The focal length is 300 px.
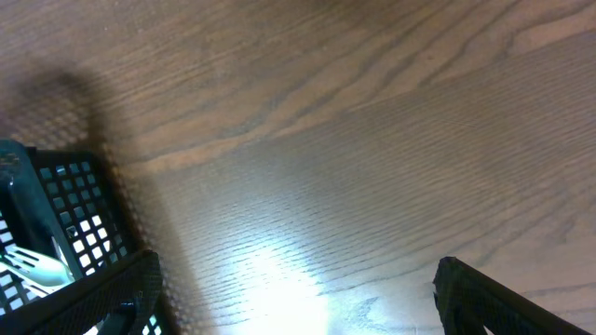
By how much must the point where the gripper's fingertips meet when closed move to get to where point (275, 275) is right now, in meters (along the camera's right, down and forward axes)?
(-0.020, 0.074, 0.206)

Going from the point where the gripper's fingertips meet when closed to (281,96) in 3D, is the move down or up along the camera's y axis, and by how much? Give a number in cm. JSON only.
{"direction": "up", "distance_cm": 9.8}

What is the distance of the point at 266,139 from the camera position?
28.2 cm

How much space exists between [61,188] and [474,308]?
0.276 m

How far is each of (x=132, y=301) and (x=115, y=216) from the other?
241mm

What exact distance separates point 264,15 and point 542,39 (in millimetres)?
240

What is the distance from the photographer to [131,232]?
30.0 cm

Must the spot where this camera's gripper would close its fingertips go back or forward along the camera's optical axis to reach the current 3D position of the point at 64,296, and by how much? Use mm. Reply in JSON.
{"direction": "back", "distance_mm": 28}

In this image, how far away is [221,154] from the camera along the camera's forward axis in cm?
28.6

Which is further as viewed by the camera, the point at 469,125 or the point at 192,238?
the point at 192,238

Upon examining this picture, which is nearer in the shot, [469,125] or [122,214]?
[469,125]

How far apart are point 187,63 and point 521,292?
0.383m

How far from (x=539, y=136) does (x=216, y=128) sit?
11.49 inches

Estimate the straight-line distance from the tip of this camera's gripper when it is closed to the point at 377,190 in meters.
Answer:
0.203

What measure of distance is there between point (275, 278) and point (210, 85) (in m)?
0.197

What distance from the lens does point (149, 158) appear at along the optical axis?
0.292m

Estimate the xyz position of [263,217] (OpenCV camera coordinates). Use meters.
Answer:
(-0.031, 0.049, 0.293)

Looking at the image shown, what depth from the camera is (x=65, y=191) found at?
0.768ft

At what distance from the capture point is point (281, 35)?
26.8 centimetres

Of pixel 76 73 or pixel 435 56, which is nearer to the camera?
pixel 435 56

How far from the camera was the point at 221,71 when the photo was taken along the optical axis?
10.85 inches

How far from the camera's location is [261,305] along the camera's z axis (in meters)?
0.306

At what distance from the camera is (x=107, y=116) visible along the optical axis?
28.8cm

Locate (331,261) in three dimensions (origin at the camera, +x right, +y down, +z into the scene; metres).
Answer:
(0.036, 0.094, 0.295)

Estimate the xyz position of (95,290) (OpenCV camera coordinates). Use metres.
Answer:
(-0.047, 0.029, 0.070)
